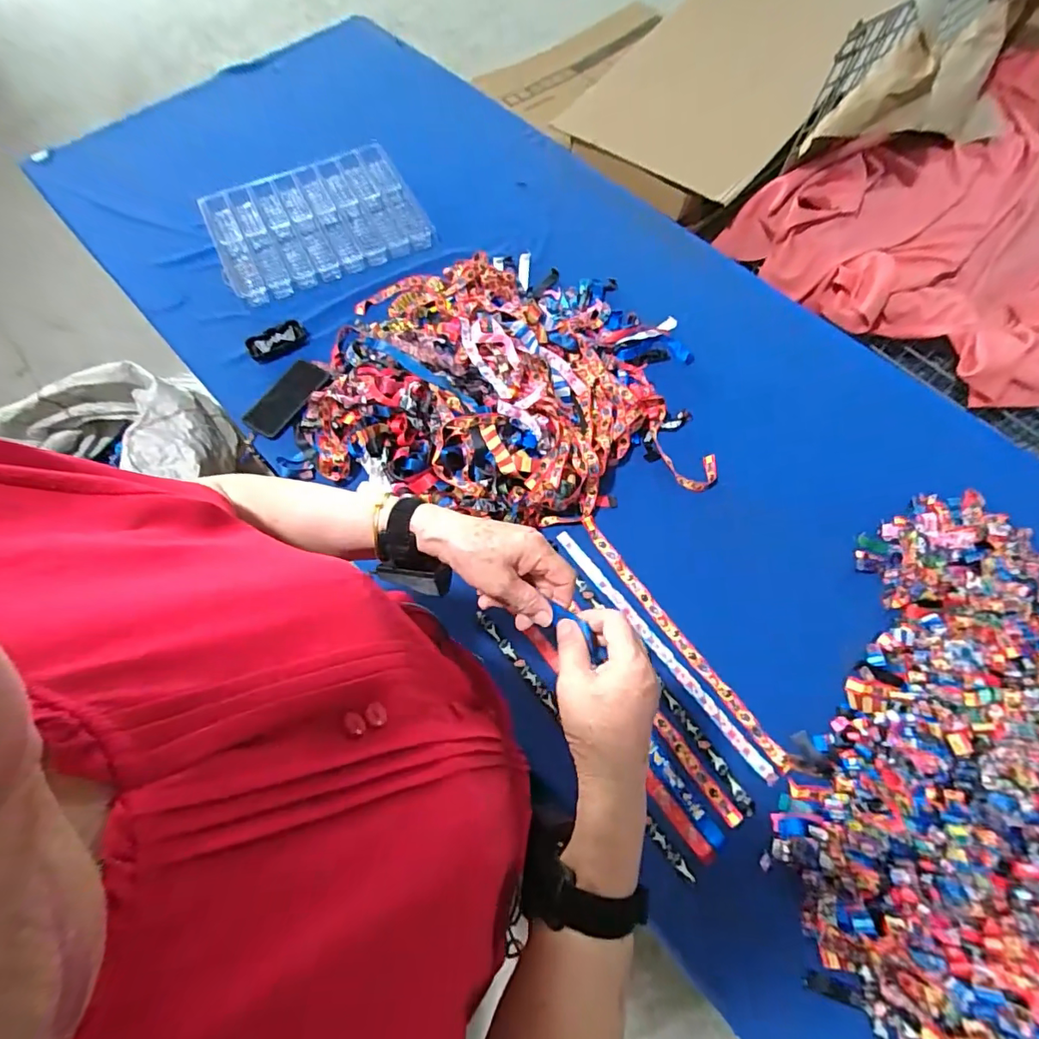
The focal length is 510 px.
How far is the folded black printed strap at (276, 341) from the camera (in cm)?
98.0
